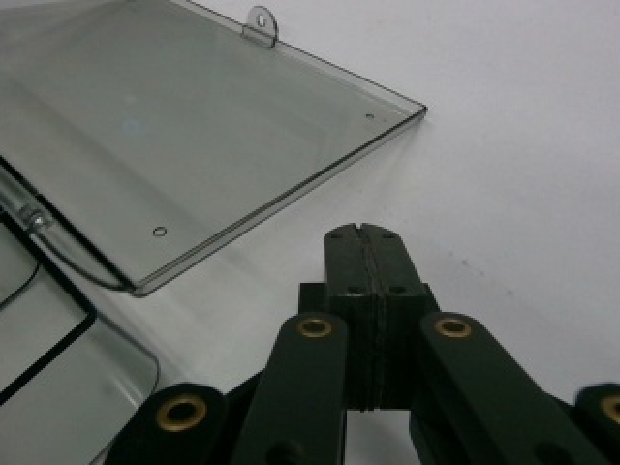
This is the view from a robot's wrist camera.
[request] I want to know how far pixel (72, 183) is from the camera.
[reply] about 158 millimetres
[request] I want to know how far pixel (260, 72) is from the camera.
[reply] about 183 millimetres
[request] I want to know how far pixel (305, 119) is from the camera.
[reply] about 164 millimetres
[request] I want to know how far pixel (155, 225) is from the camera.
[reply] about 143 millimetres
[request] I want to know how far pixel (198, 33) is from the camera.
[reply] about 204 millimetres
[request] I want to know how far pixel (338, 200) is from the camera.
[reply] about 141 millimetres
